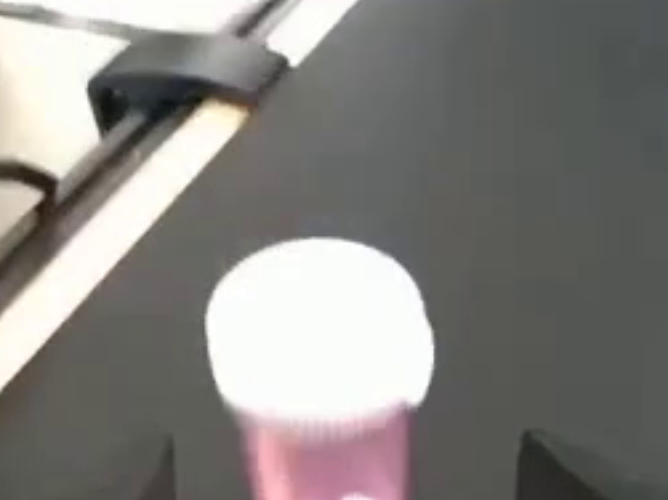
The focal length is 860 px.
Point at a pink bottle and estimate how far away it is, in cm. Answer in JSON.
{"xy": [320, 432], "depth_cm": 10.2}
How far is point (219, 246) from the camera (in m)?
0.21
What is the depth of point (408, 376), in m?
0.10
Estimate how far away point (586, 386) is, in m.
0.17
